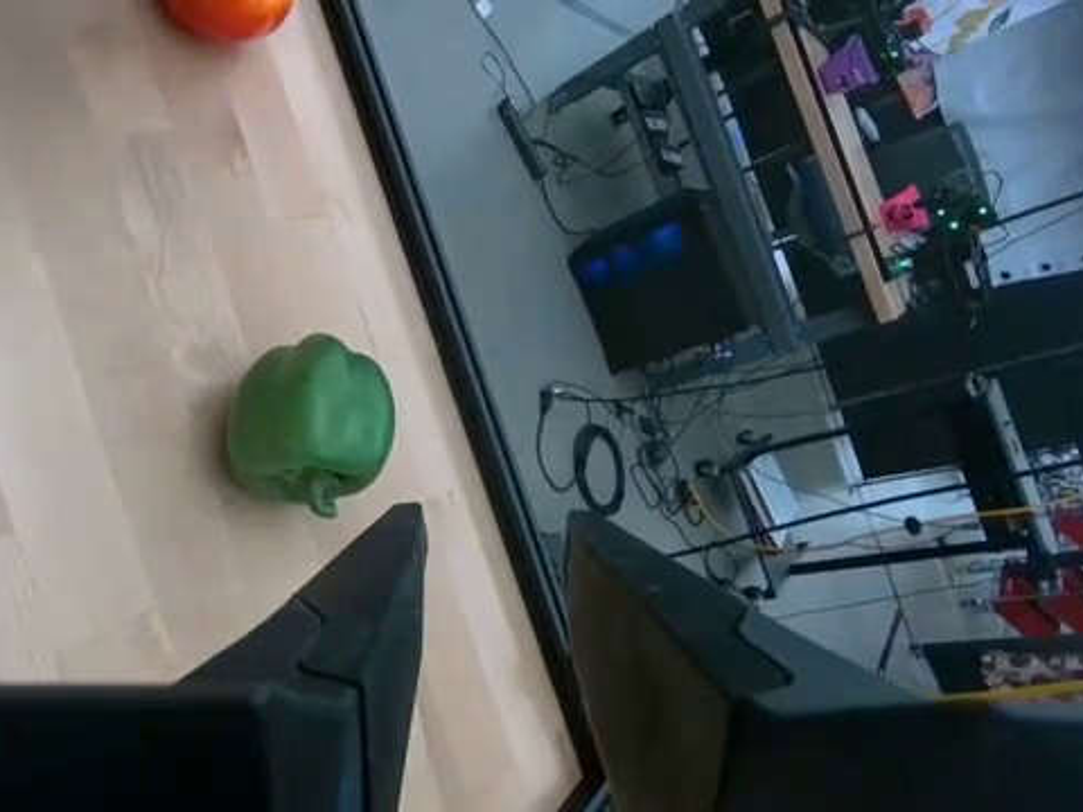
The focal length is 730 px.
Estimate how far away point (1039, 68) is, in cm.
357.1
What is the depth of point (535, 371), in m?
2.196
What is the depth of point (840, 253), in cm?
261.7
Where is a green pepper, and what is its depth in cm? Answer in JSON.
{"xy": [310, 418], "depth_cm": 33.6}
